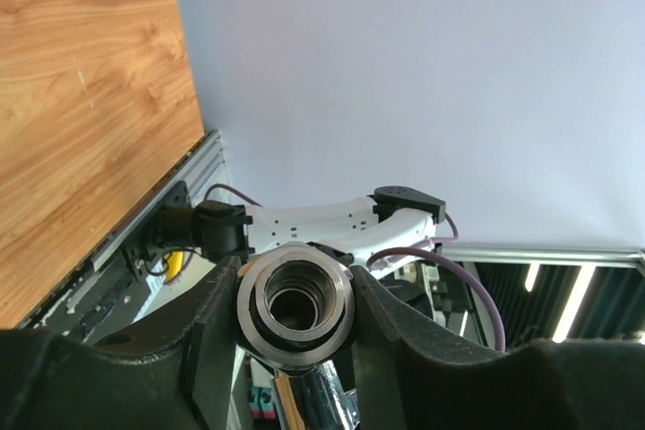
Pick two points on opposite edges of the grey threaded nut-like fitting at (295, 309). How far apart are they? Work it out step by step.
True size ≈ 4.0 cm
Endpoints: (295, 243), (295, 371)
Apparent size = 371 - 243 = 128 px
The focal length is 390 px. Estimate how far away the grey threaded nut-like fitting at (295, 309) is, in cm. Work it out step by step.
Distance from the camera = focal length · true size / apparent size = 390 · 4.0 / 128 = 12.2 cm
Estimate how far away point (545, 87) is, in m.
0.689
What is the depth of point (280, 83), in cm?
76.2
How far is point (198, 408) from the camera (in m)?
0.081
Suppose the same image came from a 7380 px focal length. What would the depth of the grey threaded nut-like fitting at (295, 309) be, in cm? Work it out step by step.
Distance from the camera = focal length · true size / apparent size = 7380 · 4.0 / 128 = 230.6 cm
